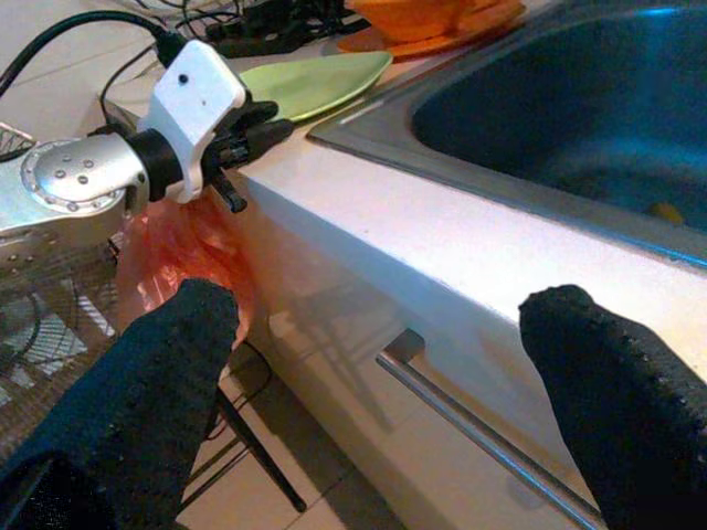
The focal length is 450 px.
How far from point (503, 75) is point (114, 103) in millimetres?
592

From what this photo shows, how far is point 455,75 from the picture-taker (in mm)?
415

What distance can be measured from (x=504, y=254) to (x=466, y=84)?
264mm

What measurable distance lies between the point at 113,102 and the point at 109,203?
53.8 centimetres

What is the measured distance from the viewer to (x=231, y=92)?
272 mm

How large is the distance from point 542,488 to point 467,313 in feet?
0.286

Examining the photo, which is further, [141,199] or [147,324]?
[141,199]

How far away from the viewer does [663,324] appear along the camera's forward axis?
0.530ft

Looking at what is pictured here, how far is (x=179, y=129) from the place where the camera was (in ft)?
0.968

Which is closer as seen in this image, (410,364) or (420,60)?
(410,364)

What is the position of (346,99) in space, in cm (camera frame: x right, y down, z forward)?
(-0.3, -14.4, 39.5)

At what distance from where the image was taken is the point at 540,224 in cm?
22.1

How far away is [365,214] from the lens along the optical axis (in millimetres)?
271

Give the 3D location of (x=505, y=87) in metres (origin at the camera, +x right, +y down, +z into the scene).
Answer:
(0.159, -0.174, 0.444)

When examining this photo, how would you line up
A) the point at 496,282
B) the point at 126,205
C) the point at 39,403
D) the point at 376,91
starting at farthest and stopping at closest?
the point at 39,403
the point at 376,91
the point at 126,205
the point at 496,282

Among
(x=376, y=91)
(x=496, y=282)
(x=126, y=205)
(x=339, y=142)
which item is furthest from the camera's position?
(x=376, y=91)

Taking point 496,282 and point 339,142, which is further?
point 339,142

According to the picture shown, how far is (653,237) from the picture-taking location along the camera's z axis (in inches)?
7.51

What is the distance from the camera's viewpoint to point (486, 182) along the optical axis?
25.9 centimetres

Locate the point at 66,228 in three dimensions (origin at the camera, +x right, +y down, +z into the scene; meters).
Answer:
(-0.165, -0.018, 0.256)

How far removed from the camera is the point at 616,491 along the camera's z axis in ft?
0.234

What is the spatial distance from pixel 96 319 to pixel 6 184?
0.416 meters

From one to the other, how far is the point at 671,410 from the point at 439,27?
526 mm
